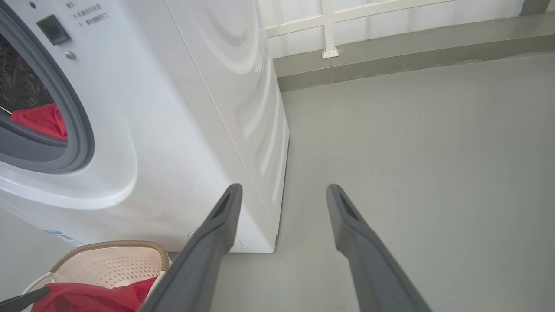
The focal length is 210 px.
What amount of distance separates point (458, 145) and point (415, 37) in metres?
0.566

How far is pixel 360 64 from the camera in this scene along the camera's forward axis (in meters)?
0.802

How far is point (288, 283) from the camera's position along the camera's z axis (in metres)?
0.385

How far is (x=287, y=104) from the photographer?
83.6 cm

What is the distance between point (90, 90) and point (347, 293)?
45.1cm

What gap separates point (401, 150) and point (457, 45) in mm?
527

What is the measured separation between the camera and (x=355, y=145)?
593 mm

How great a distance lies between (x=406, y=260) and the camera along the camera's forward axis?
0.361m

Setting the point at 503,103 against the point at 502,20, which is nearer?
the point at 503,103

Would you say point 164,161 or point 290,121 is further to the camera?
point 290,121

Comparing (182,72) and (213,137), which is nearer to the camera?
(182,72)

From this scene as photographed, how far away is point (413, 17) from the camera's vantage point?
0.828 m

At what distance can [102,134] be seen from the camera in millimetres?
254

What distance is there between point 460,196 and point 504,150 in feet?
0.602

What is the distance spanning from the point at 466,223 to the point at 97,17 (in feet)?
1.893

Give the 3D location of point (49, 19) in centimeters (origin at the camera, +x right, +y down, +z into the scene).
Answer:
(-18.8, -11.3, 16.2)

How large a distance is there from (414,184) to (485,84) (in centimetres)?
49.9

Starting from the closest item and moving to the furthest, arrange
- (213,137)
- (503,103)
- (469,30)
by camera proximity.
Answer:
(213,137), (503,103), (469,30)

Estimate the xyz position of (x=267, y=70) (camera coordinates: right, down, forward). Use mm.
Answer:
(-20, -190, 469)

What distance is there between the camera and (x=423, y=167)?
488mm

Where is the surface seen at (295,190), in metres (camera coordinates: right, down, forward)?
(0.049, 0.086, 0.532)

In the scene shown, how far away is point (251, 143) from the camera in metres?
0.338

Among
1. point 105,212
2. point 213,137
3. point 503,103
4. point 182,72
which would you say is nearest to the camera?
point 182,72
